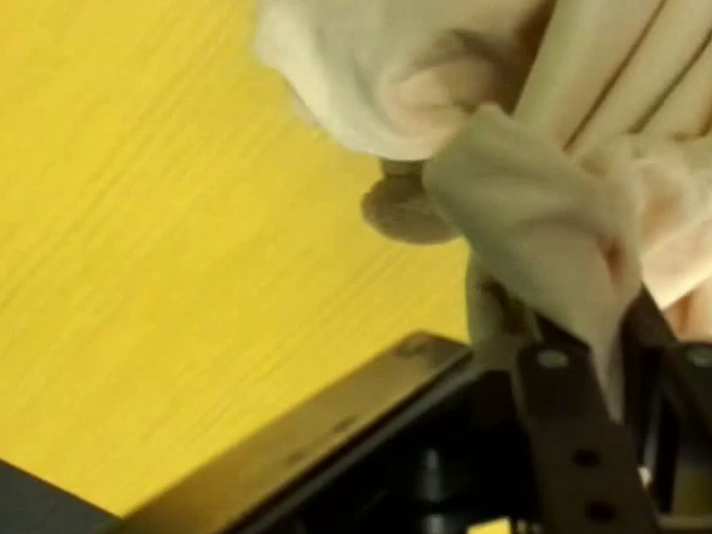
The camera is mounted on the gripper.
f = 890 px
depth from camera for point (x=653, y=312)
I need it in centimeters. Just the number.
14
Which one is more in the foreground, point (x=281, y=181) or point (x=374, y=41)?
point (x=374, y=41)
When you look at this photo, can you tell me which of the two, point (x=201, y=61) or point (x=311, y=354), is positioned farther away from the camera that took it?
point (x=311, y=354)
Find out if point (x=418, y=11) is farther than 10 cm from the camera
yes
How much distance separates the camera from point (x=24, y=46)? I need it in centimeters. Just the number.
34
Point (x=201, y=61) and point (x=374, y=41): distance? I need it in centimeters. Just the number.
11
